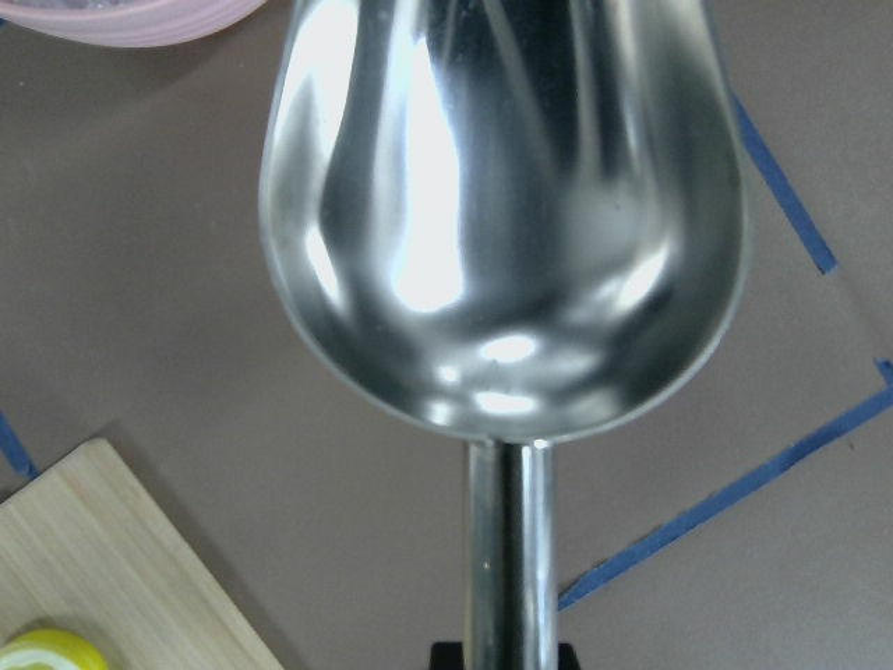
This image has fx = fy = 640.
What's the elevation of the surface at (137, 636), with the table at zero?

It's 17 millimeters up.

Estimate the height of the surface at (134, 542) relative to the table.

Its height is 16 millimeters.

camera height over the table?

It's 325 millimeters up.

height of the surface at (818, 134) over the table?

Its height is 0 millimeters.

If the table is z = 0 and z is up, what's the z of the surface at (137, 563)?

Its height is 17 millimeters.

